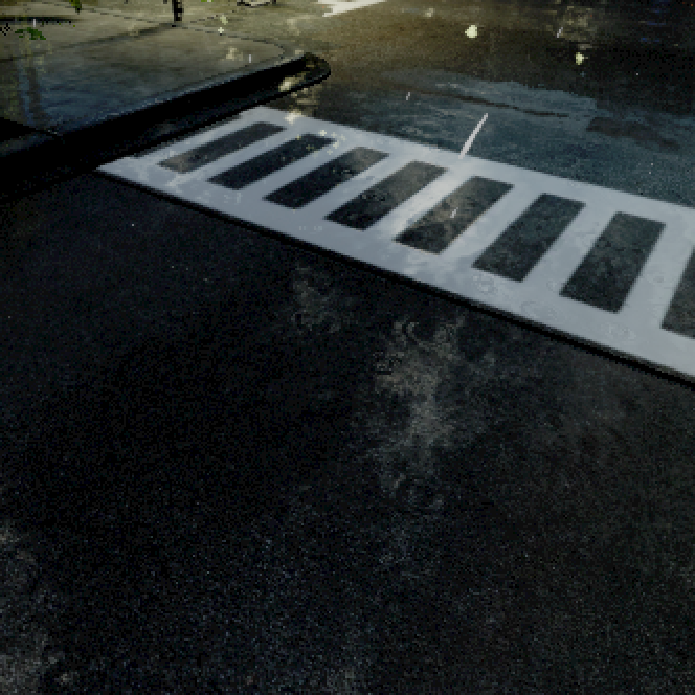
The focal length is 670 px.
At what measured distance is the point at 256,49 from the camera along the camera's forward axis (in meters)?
10.1

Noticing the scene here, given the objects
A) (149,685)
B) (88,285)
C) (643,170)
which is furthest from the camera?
(643,170)

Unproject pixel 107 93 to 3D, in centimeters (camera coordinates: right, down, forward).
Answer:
(-302, -321, 787)

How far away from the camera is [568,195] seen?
6856mm

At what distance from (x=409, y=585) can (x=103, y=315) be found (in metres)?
2.76

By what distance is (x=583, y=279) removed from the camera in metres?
5.51

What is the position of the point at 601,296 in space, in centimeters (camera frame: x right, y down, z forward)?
(187, -42, 533)

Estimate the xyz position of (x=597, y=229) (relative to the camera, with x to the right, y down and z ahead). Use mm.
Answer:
(2190, -1092, 6278)

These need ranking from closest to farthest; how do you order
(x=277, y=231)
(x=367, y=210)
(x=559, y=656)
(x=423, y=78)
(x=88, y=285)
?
1. (x=559, y=656)
2. (x=88, y=285)
3. (x=277, y=231)
4. (x=367, y=210)
5. (x=423, y=78)

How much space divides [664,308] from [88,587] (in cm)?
437

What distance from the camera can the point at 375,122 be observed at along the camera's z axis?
8.37 meters

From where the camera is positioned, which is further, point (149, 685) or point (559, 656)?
point (559, 656)

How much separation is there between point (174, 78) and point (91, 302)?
5.14 metres

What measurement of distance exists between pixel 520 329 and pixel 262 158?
3.68 meters

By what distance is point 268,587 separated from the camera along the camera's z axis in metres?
3.03

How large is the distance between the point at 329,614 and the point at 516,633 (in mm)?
778

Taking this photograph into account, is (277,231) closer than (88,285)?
No

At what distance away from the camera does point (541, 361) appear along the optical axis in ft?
15.0

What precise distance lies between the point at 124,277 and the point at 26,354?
109cm

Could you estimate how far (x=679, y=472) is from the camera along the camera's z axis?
389 cm

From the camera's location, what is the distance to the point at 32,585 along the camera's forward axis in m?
2.89

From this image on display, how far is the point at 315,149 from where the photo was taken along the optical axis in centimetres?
746

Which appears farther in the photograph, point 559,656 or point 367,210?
point 367,210
